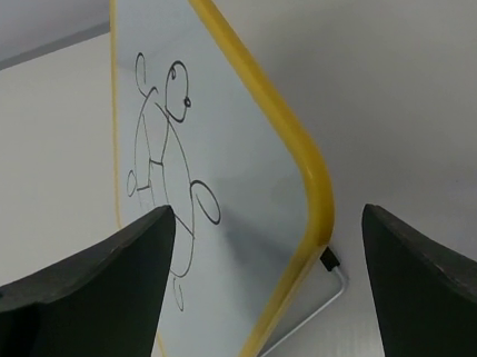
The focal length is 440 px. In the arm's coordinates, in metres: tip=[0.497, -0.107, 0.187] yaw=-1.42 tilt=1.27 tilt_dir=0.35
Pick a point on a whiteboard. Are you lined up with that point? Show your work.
Whiteboard: pixel (210, 146)
Spot straight below the gripper: (266, 217)
Error right in the image ≈ -0.020 m
Error up in the image ≈ 0.028 m
Image right, in the arm's axes = (cos(yaw), sin(yaw)) = (cos(-1.42), sin(-1.42)) = (0.150, -0.989)
Image up, in the arm's axes = (-sin(yaw), cos(yaw)) = (0.989, 0.150)
Move = error right × image right + error up × image up = -0.020 × (0.150, -0.989) + 0.028 × (0.989, 0.150) = (0.025, 0.024) m
Goal = tip + move = (0.497, -0.107) + (0.025, 0.024) = (0.522, -0.083) m
Length of the move = √(0.025² + 0.024²) = 0.035 m
Lined up (within 0.02 m)? 0.035 ≥ 0.02, so no
